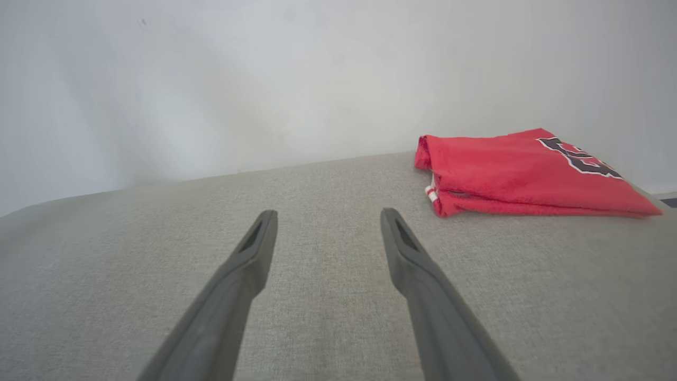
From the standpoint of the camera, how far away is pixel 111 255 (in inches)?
10.93

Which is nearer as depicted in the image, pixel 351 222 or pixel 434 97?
pixel 351 222

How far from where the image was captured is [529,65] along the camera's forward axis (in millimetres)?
472

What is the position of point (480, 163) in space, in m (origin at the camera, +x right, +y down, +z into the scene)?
(0.157, -0.050, 0.285)

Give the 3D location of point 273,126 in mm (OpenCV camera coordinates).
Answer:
(-139, -173, 542)

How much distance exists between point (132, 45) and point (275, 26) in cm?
27.0

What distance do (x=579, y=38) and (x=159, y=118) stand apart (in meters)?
0.83

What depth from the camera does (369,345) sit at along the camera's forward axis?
0.17 m

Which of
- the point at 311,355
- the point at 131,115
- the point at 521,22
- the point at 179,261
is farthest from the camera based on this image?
the point at 131,115

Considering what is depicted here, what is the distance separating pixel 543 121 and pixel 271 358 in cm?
66.1

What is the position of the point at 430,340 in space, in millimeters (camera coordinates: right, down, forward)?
(23, 33, 64)

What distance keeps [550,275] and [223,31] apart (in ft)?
1.89

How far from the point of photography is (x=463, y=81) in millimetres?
490

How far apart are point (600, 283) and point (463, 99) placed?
0.43m

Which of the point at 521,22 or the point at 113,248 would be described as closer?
the point at 113,248

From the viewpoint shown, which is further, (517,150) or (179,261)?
(517,150)

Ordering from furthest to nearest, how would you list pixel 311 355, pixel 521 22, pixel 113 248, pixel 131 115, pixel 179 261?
pixel 131 115
pixel 521 22
pixel 113 248
pixel 179 261
pixel 311 355

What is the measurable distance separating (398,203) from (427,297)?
22.6 cm

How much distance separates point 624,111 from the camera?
51.3 cm

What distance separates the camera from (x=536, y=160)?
0.895 ft

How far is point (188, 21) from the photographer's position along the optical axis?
0.44 meters

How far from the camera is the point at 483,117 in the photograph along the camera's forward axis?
529mm

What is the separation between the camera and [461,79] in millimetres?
488
